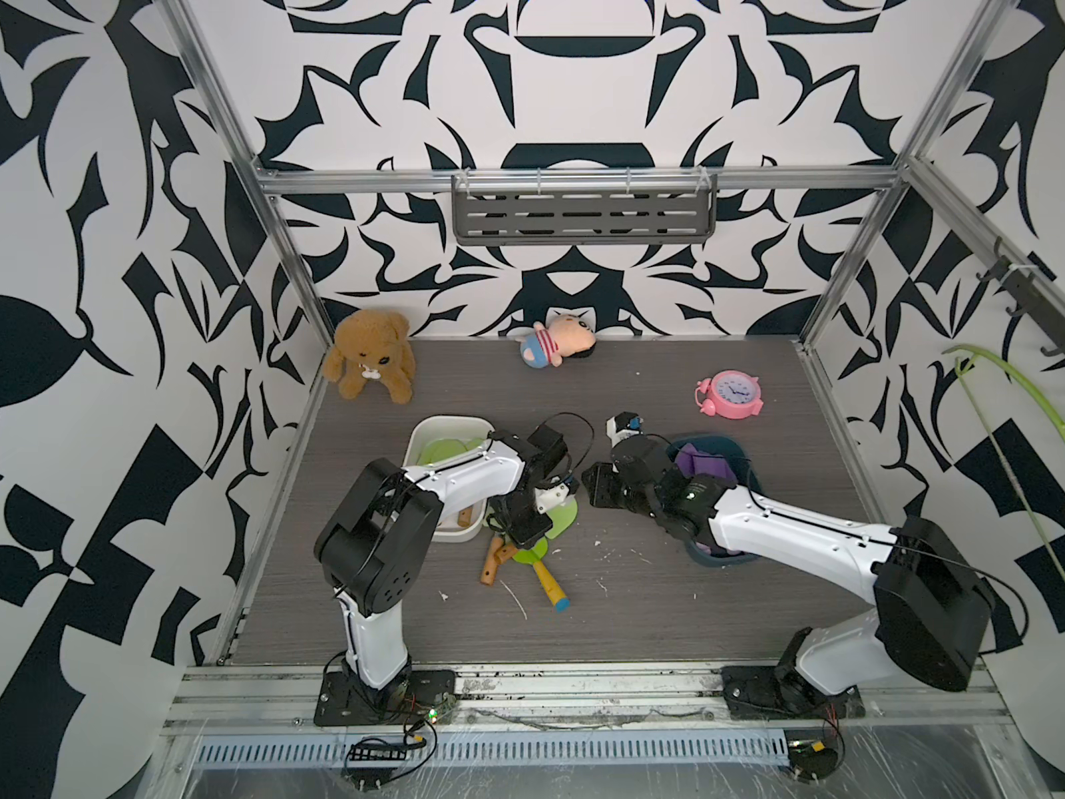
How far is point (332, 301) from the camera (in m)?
1.184
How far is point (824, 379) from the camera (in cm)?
122.7
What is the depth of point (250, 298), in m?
0.962
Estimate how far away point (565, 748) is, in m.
0.719
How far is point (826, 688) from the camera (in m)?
0.624
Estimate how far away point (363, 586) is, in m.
0.480
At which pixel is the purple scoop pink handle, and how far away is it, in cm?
(689, 462), 95.7 cm
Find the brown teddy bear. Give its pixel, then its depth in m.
(371, 344), 0.971 m
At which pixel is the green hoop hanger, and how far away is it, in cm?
(961, 363), 80.1 cm
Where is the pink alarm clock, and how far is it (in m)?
(730, 393), 1.097 m
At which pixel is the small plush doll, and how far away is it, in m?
(568, 335), 1.134 m
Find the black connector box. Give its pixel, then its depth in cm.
(809, 758), 72.7 cm
